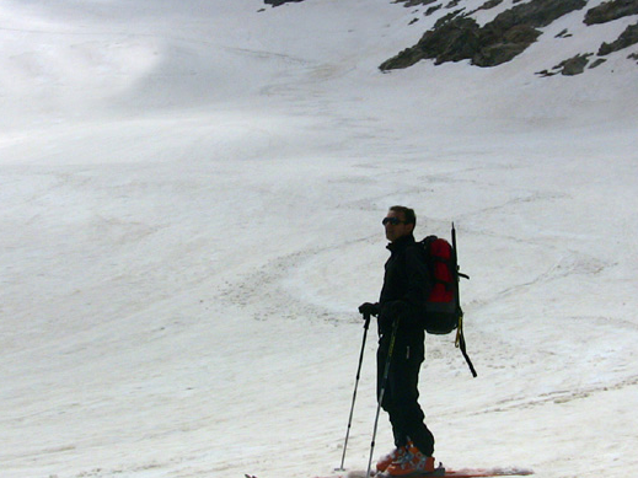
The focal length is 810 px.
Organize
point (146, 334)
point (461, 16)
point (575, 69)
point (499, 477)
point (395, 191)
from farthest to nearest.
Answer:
1. point (461, 16)
2. point (575, 69)
3. point (395, 191)
4. point (146, 334)
5. point (499, 477)

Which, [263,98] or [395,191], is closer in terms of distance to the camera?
[395,191]

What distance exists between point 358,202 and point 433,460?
1290 centimetres

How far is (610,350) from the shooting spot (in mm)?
9845

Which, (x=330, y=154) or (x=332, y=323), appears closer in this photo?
(x=332, y=323)

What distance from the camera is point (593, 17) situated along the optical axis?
154 ft

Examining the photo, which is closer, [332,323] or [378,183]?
[332,323]

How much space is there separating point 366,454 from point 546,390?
272 cm

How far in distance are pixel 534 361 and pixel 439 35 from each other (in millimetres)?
45898

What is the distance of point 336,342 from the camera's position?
11126 mm

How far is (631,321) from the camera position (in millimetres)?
11037

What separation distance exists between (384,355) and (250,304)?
7158 mm

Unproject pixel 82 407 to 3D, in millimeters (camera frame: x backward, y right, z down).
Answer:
(-9063, -2601, 1852)

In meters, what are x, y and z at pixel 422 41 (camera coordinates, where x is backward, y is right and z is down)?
(-53.78, 6.94, -13.29)

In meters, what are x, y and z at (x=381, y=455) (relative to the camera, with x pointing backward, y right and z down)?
(-6.54, 0.50, 1.72)

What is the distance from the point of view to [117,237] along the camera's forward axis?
15950mm

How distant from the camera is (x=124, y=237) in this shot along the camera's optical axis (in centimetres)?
1596

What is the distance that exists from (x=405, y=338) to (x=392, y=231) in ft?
2.46

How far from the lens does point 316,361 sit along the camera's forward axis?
1037 centimetres

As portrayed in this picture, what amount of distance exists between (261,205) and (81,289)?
17.8 ft

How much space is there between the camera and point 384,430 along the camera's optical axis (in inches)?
298

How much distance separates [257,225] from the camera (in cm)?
1671

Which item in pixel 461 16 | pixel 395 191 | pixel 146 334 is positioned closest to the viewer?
pixel 146 334
